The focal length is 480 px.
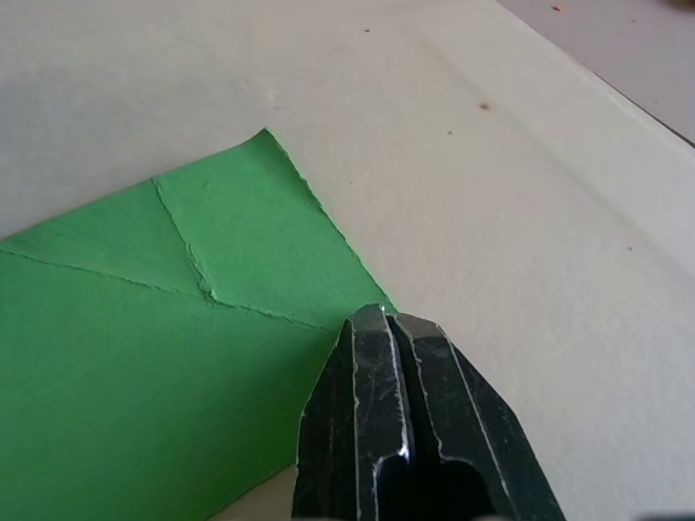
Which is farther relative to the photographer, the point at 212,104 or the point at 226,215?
the point at 212,104

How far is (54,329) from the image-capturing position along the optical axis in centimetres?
9.7

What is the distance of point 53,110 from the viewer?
5.47 inches

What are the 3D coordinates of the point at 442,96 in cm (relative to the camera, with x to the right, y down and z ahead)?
(3.1, -5.3, 15.3)

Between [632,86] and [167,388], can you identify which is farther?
[632,86]

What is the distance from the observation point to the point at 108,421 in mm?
91

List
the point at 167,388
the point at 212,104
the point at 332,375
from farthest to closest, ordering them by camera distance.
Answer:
the point at 212,104 > the point at 167,388 > the point at 332,375

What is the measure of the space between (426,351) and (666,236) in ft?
0.313

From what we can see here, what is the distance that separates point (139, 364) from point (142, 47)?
0.372 feet

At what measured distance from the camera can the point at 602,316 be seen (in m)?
0.110

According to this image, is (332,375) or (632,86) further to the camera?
(632,86)

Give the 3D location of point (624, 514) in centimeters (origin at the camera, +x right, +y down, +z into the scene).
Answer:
(5.2, 4.7, 8.5)

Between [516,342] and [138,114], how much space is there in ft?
0.402

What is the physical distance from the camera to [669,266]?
0.121 metres

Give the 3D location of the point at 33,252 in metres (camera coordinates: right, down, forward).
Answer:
(-0.071, -0.002, 0.106)

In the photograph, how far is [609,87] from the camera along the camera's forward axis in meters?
0.166

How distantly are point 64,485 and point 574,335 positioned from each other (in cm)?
10.9

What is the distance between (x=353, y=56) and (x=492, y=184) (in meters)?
0.068

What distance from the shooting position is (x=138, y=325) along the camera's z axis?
101 millimetres

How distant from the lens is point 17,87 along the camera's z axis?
143mm

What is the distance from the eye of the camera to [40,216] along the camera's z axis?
4.57 inches

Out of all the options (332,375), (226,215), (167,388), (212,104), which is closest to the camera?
(332,375)

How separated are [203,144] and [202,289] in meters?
0.048
